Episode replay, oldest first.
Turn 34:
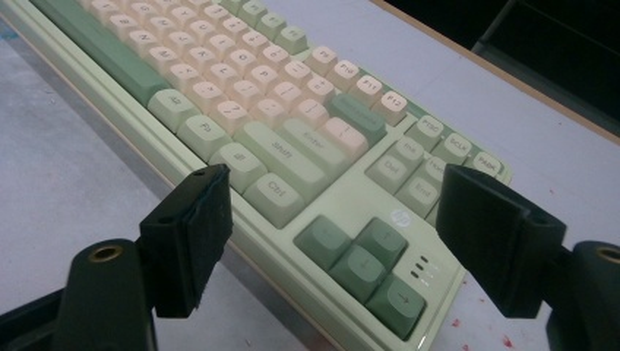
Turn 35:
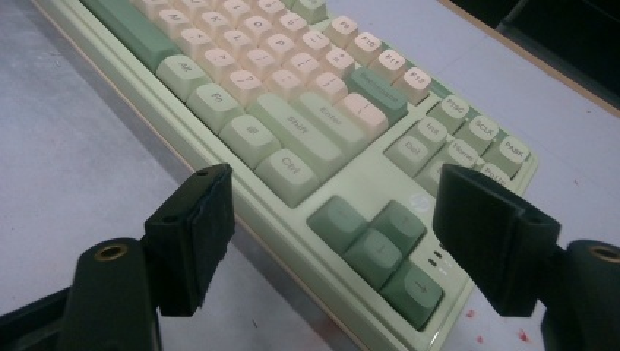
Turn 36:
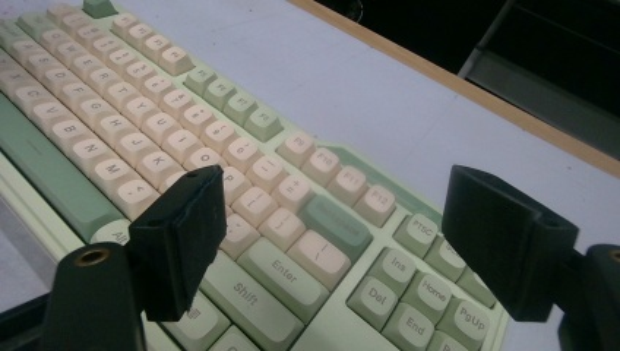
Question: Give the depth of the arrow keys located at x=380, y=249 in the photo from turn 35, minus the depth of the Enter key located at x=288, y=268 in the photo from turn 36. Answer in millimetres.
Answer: -23 mm

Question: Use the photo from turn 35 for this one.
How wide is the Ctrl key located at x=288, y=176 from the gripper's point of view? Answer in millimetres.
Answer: Approx. 22 mm

